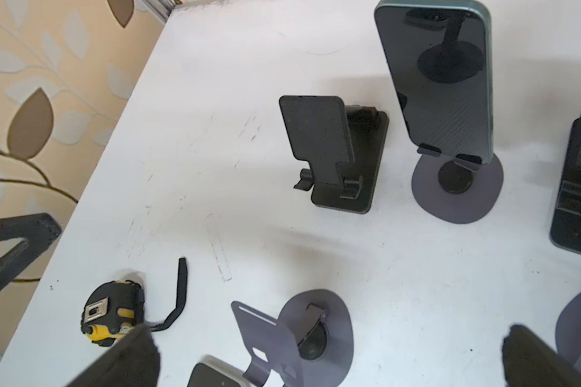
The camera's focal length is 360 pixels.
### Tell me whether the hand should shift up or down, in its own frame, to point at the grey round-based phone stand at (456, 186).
down

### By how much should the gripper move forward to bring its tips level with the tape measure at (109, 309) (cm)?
around 23.0 centimeters

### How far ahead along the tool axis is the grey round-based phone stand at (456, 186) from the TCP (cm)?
around 22.6 centimeters

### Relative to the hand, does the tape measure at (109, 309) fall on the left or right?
left

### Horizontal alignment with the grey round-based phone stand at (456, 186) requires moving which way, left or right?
right

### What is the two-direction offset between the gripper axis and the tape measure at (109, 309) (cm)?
left by 25.6 centimeters, then down by 26.5 centimeters

